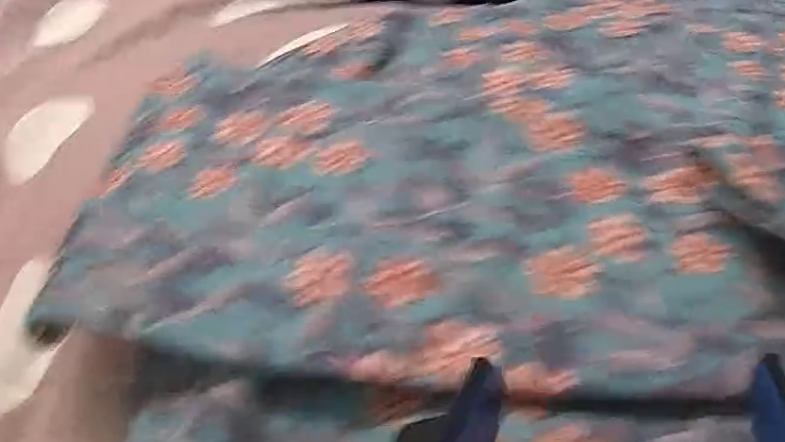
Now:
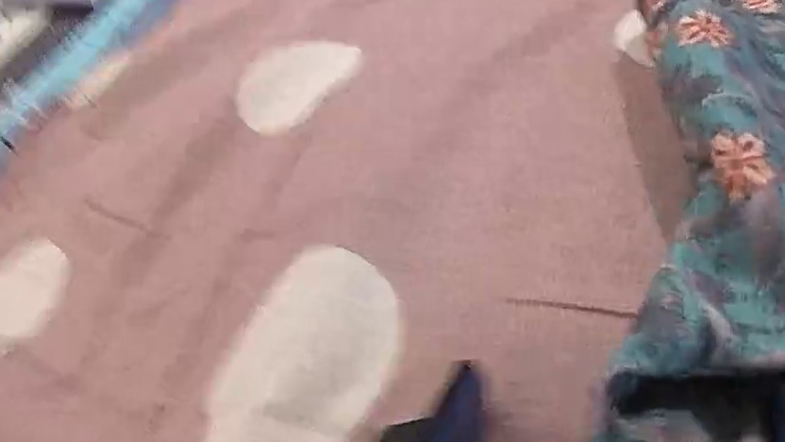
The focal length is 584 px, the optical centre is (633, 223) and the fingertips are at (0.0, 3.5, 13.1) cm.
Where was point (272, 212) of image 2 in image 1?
[15, 243]
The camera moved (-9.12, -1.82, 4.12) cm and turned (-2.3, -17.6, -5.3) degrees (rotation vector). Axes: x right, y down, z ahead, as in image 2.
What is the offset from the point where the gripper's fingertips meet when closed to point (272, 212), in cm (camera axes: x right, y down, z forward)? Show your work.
Match in image 1: (15, 243)
Lens distortion: too large to triangulate
Depth by eye ≈ 18.1 cm
Right of the camera ≈ -13.0 cm
Down from the camera ≈ -0.4 cm
Offset = (right, down, depth) - fingertips = (-13.0, -0.4, 18.1) - (0.0, 3.5, 13.1) = (-13.0, -3.9, 5.0) cm
Is that point where the fingertips would close? no
